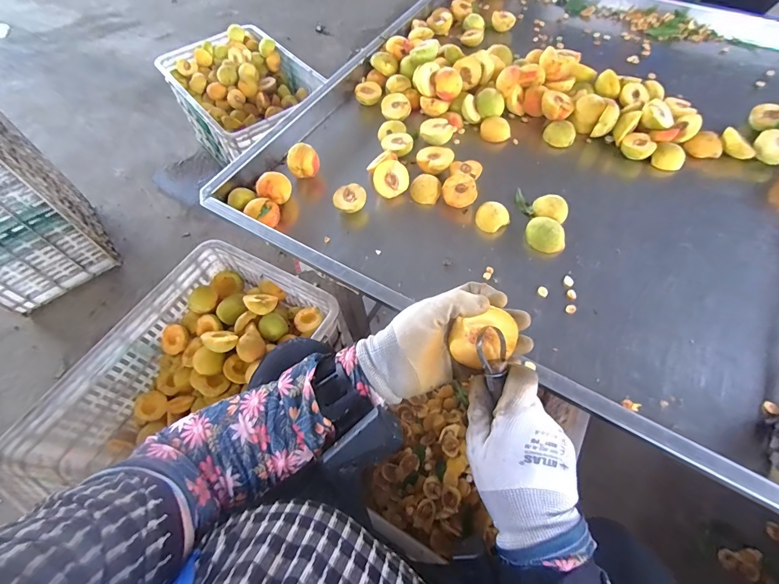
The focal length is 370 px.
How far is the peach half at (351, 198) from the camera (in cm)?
66.6
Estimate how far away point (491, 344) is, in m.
0.328
